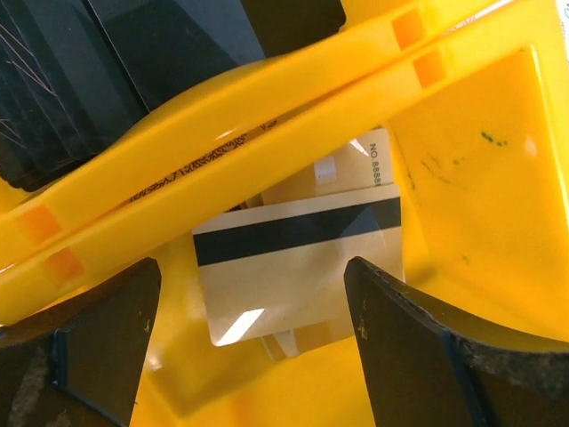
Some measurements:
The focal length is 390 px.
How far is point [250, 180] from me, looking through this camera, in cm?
Roughly 8.1 cm.

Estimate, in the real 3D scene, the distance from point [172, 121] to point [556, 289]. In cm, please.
Roughly 12.5 cm.

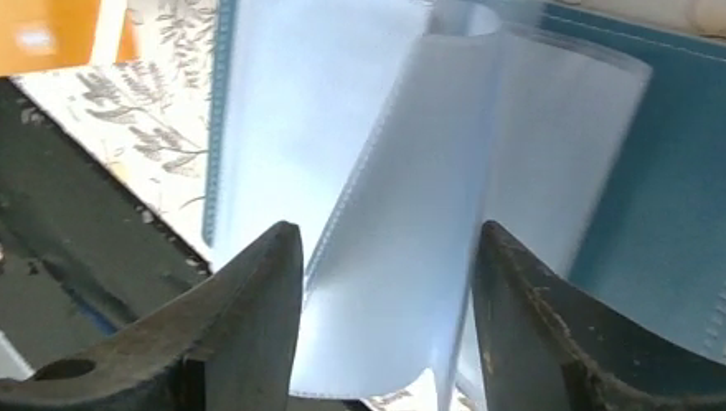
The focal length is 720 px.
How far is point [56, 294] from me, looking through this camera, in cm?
Roughly 31.1 cm.

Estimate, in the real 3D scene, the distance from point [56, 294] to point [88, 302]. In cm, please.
Roughly 1.9 cm.

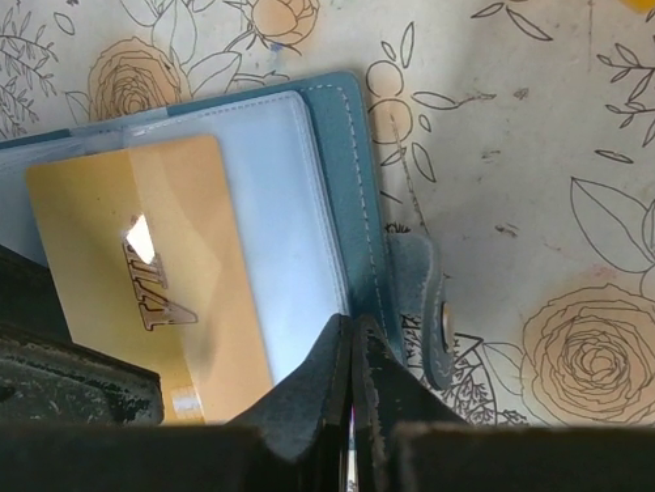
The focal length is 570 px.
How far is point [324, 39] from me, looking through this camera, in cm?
Roughly 14.2 cm.

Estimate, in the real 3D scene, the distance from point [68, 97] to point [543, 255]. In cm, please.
Roughly 15.1 cm.

